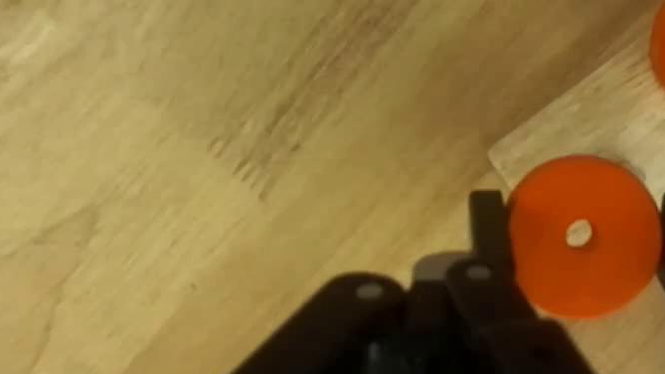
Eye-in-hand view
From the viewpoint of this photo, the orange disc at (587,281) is 152 mm away.
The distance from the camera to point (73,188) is 222 mm.
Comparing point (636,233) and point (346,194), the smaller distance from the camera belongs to point (636,233).
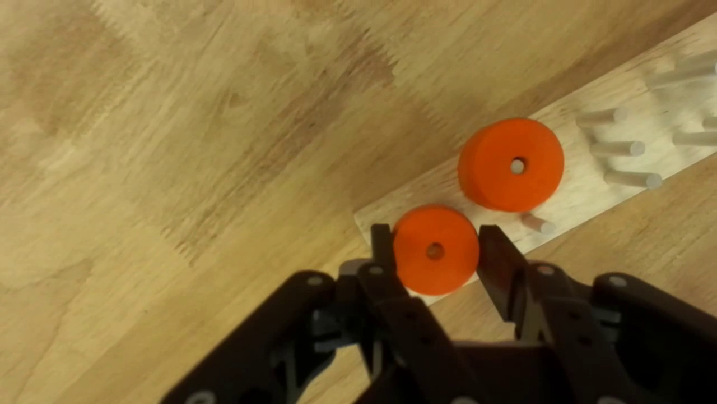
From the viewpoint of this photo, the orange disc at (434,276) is 159 mm away.
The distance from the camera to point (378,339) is 102 mm.
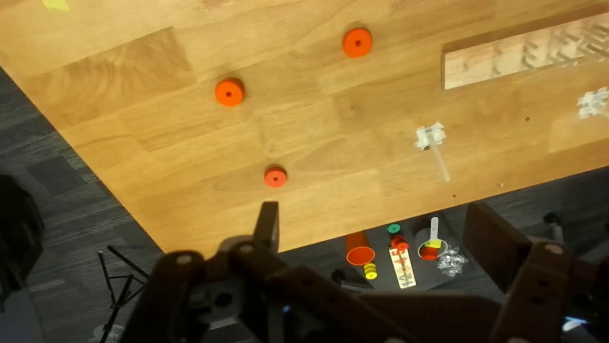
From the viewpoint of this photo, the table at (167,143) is 532 mm away.
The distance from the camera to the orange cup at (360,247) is 975 mm.
